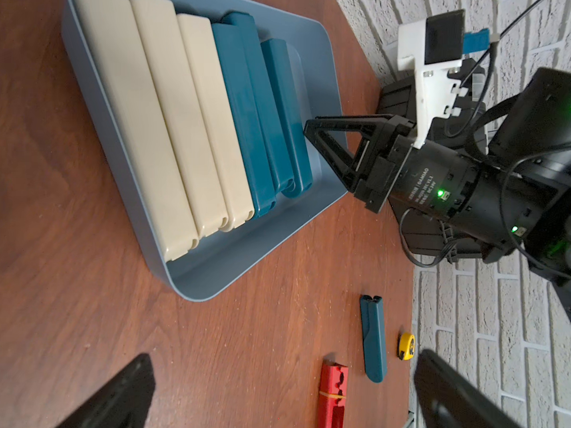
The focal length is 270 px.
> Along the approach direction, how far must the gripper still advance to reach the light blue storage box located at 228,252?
4.8 in.
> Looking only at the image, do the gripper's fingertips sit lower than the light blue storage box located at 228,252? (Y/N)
Y.
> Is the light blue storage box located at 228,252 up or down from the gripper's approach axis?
Down.
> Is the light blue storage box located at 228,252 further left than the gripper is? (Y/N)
Y.
